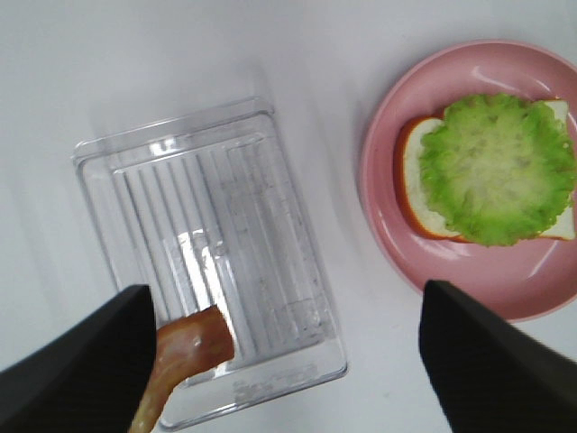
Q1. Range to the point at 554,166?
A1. about 0.331 meters

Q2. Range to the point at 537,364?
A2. about 0.078 meters

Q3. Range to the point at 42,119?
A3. about 0.327 meters

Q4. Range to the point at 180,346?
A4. about 0.330 meters

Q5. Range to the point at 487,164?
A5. about 0.330 meters

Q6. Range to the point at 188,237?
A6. about 0.337 meters

